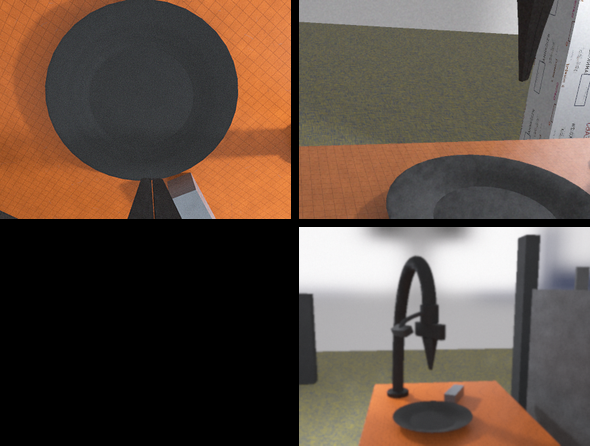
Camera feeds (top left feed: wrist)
Question: Figure out whether point (255, 52) or the block near (189, 198) is nearer the camera.
Answer: Point (255, 52)

Question: Give an estimate of the distance between the block near (189, 198) and the plate near (141, 89). Measure in cm. A rough figure will do.
Answer: 19 centimeters

Question: Check which of point (270, 56) and point (267, 166) is farther from the camera.
Answer: Point (267, 166)

Question: How far is point (146, 133) away from point (241, 81) in cm? A rough figure will do.
Answer: 16 centimeters

Question: What's the 3D distance point (228, 44) to point (67, 105) in cm? A rough figure will do.
Answer: 24 centimeters

